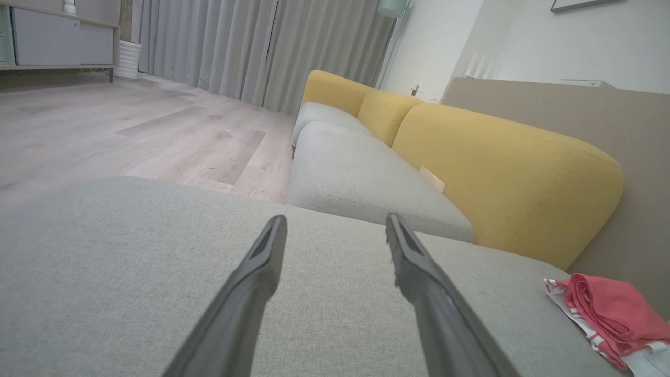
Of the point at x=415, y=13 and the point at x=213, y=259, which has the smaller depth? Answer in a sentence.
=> The point at x=213, y=259 is the nearer one.
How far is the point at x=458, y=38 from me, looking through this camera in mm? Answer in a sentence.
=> The point at x=458, y=38 sits about 1793 mm away.
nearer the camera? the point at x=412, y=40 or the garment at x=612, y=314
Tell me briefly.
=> The garment at x=612, y=314, by the look of it.
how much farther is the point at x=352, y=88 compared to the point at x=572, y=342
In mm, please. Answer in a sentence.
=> I'd say 2395 mm.
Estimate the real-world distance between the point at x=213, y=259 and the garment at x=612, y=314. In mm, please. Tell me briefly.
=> roughly 576 mm
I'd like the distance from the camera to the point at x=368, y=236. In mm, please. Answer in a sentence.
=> Its depth is about 442 mm.
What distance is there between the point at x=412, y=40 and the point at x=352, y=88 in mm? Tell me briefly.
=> About 794 mm.
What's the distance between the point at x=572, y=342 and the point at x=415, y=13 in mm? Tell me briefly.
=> Somewhere around 3335 mm.
